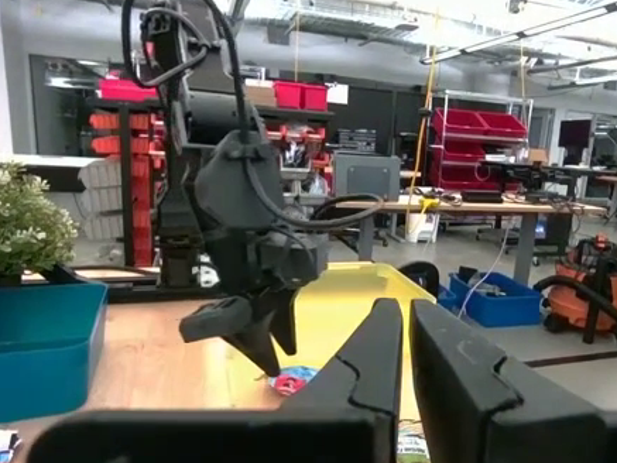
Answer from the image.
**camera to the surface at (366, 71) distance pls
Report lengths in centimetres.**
The camera is 506.6 centimetres from the surface at (366, 71).

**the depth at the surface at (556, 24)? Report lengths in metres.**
Roughly 4.544 metres from the viewpoint.

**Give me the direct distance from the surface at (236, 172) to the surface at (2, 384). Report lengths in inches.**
They're about 10.8 inches apart.

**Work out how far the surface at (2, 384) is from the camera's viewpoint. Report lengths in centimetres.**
41.7 centimetres from the camera.

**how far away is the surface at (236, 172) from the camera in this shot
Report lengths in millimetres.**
Somewhere near 367 millimetres.

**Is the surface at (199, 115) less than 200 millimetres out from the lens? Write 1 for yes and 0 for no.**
0

